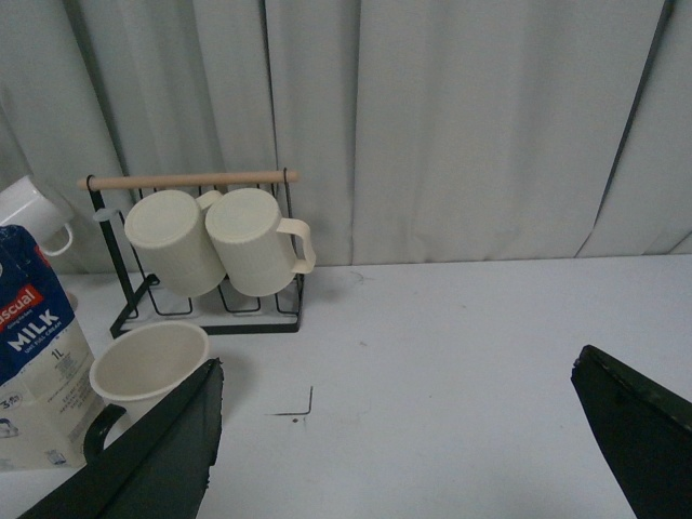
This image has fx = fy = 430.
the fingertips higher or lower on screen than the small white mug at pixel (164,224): Lower
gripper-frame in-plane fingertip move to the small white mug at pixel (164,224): 185 millimeters to the left / 105 millimeters down
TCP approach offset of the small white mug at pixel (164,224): 303 millimeters
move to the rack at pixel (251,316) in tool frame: 126 millimeters to the left / 249 millimeters down / 348 millimeters forward
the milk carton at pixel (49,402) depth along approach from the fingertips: 150 millimeters
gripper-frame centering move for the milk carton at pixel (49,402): 234 millimeters to the left / 182 millimeters down
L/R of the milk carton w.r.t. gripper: Left
